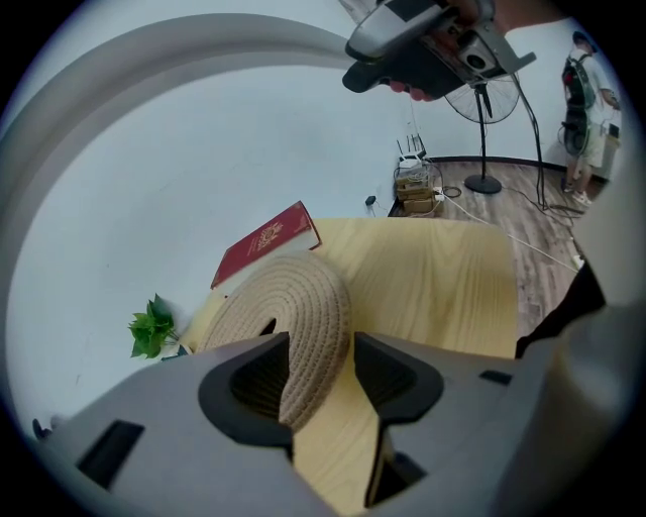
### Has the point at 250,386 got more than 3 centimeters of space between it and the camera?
Yes.

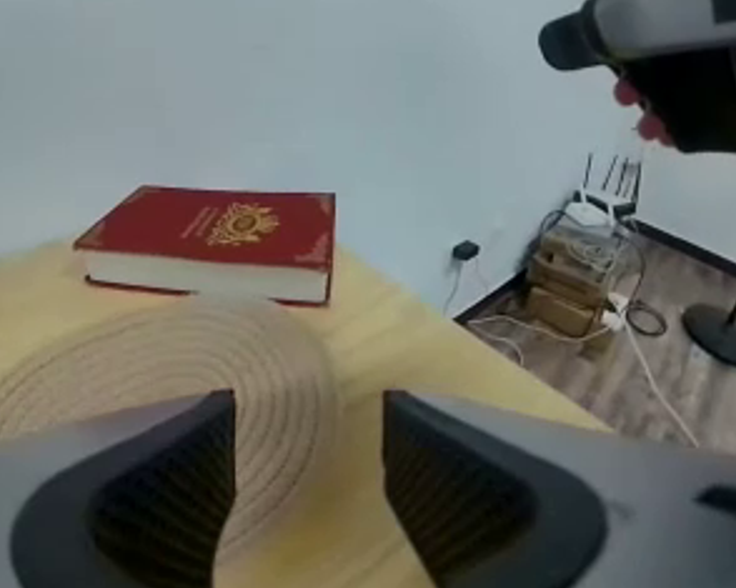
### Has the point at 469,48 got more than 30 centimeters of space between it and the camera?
Yes.

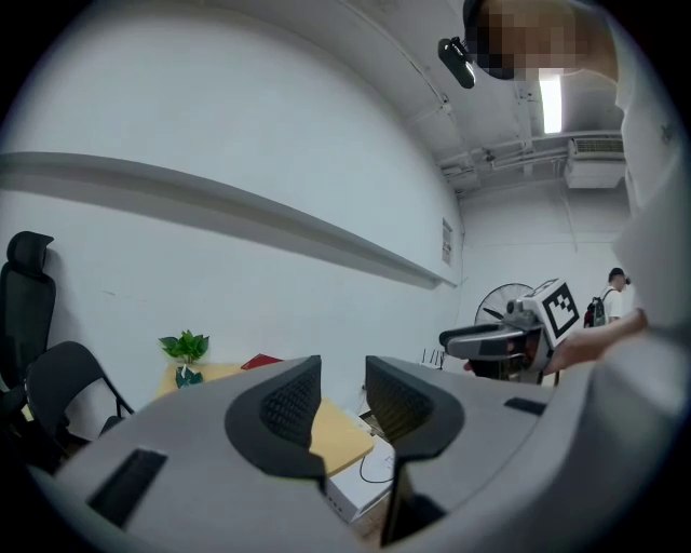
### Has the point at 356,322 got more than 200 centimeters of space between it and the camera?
No.

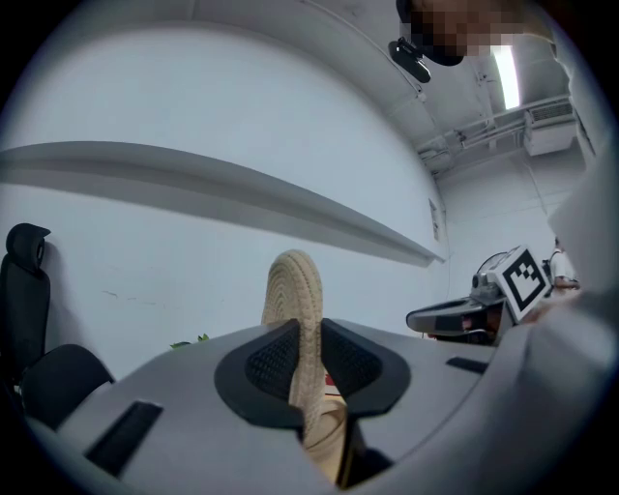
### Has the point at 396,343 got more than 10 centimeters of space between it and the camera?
No.

